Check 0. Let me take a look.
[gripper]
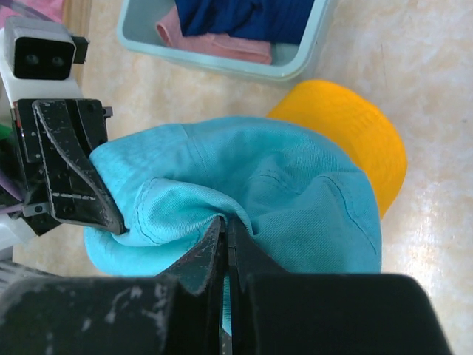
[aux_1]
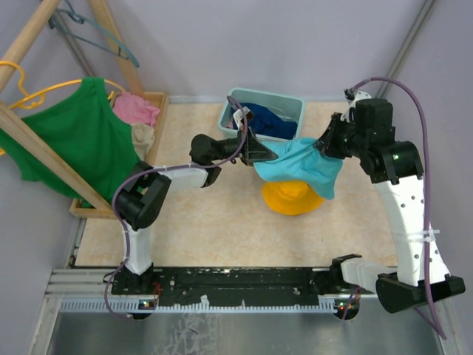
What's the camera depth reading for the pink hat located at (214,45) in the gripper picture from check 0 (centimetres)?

47.4 centimeters

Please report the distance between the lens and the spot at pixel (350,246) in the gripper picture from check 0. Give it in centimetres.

15.1 centimeters

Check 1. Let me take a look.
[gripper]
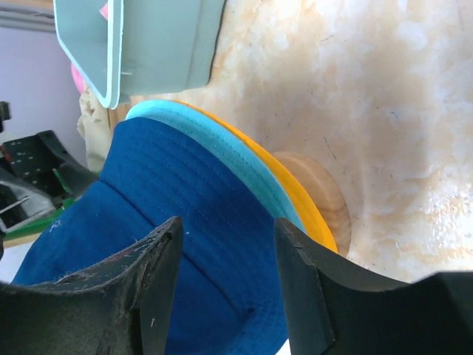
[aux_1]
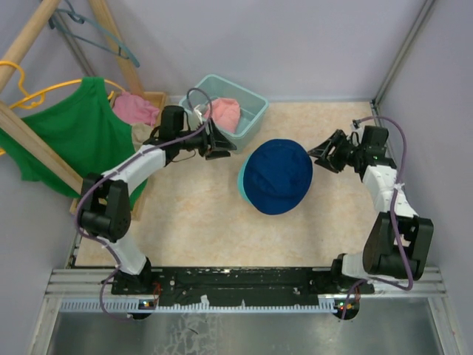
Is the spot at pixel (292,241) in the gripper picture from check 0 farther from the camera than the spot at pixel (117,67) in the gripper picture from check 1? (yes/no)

no

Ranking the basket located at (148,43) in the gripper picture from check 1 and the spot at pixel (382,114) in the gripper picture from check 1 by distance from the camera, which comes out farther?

the basket located at (148,43) in the gripper picture from check 1

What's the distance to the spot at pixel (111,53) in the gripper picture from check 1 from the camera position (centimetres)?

28.9 centimeters

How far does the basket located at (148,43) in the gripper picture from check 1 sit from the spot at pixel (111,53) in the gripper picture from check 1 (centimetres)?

4.3 centimeters

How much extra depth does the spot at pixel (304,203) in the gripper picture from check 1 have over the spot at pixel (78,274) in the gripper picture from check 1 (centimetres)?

10.2 centimeters

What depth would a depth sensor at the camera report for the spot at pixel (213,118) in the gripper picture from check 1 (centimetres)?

16.8 centimeters

